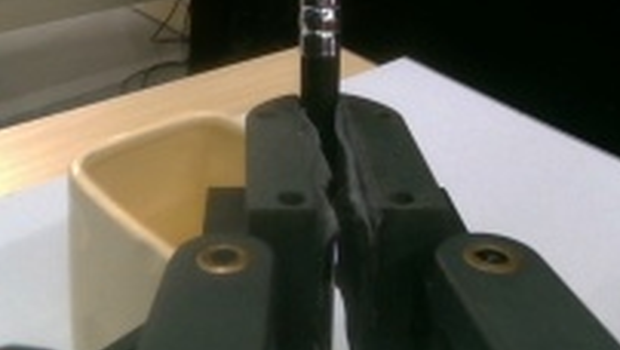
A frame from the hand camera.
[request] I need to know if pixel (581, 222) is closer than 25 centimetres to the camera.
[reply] nope
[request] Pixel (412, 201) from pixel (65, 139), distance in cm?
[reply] Approximately 43.7 centimetres.
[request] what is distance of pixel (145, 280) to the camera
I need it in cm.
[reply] Approximately 21.5 centimetres.
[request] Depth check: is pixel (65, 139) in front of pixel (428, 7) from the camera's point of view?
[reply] yep
